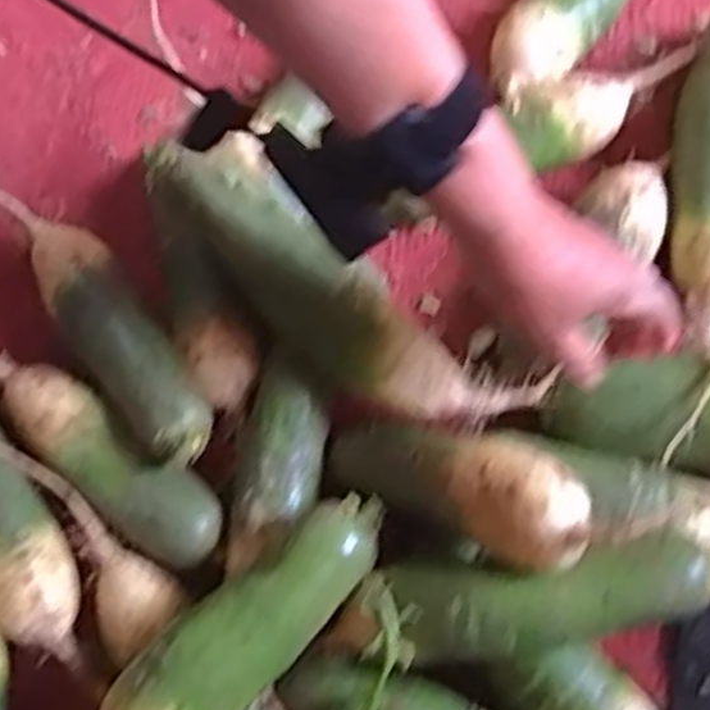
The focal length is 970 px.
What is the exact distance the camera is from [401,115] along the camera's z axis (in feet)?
1.285

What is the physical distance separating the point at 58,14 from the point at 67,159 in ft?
0.390

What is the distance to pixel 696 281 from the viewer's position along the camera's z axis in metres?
0.588

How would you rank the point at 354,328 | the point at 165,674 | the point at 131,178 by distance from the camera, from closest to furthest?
the point at 165,674
the point at 354,328
the point at 131,178

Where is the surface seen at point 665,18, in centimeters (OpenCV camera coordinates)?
(22.3, -24.1, 69.7)

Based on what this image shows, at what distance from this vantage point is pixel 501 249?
434 mm

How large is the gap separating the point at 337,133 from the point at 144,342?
0.688ft

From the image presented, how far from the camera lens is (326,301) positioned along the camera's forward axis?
1.776ft

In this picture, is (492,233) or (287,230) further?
(287,230)

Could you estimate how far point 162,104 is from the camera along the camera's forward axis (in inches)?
26.40

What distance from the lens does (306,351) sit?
55.5cm

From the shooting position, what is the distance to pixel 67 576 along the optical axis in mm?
566

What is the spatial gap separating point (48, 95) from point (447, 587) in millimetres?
448

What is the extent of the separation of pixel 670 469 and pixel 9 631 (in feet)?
1.245

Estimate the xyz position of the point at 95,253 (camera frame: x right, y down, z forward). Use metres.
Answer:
(-0.166, -0.065, 0.612)

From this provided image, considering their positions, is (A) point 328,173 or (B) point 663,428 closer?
(A) point 328,173

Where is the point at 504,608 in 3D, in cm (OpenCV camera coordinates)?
(7.3, 12.4, 48.9)

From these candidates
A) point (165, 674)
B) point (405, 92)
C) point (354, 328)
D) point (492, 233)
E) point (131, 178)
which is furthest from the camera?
point (131, 178)

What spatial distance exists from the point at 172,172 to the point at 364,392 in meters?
0.162

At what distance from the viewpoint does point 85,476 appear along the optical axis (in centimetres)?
56.9

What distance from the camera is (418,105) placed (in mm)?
390

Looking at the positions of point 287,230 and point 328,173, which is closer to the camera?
point 328,173

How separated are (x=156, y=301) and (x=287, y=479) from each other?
0.543 feet
